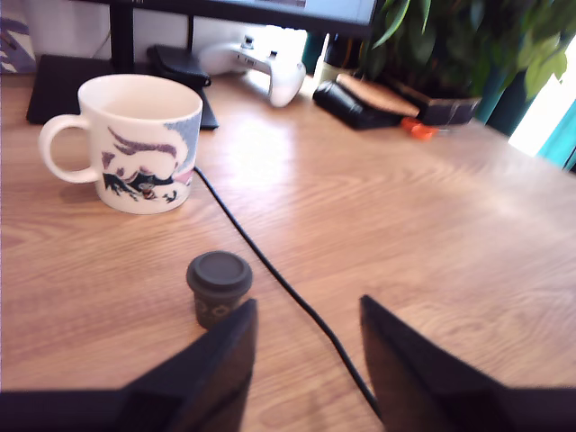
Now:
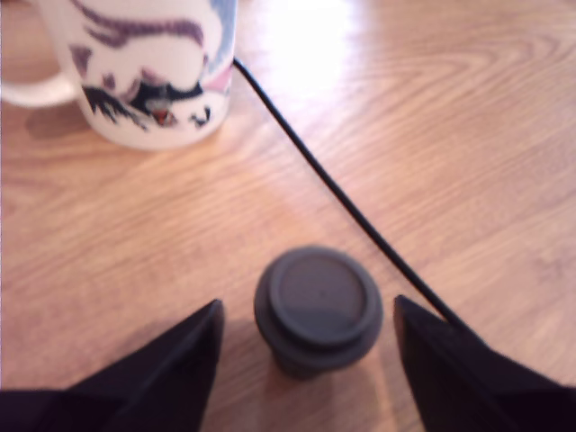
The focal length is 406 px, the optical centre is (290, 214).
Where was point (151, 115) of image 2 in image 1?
[141, 192]
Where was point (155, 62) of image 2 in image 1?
[148, 164]
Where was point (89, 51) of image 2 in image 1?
[113, 155]
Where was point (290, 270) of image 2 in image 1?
[207, 258]
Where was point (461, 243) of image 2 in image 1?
[321, 274]
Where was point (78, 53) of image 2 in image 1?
[106, 156]
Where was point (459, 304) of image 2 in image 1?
[314, 302]
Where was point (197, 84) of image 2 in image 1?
[170, 177]
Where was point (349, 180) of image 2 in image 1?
[259, 237]
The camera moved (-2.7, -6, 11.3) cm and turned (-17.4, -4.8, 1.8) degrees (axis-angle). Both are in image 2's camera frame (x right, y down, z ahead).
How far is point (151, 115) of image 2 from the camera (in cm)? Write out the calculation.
Same point in image 1: (141, 192)
Lens distortion: small
Corrected for the turn = (141, 192) rotated by (17.4, 4.8, -1.8) degrees = (168, 69)
Disparity in y = 69 - 115 = -46 px
Pixels from centre = 69 - 214 = -145 px
Depth = (focal length * move down - pixels from centre * move ahead) / disparity = (406 * (-6) - (-145) * 11.3) / (-46) = (-2436 - (-1638.5)) / (-46) = -797.5 / (-46) = 17.3 cm
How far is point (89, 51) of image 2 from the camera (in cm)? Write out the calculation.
Same point in image 1: (113, 155)
Lens distortion: small
Corrected for the turn = (113, 155) rotated by (17.4, 4.8, -1.8) degrees = (134, 29)
Disparity in x = 134 - 89 = 45 px
Pixels from centre = 134 - 290 = -156 px
Depth = (focal length * move right - pixels from centre * move ahead) / disparity = (406 * (-2.7) - (-156) * 11.3) / 45 = (-1096.2 - (-1762.8)) / 45 = 666.6 / 45 = 14.8 cm
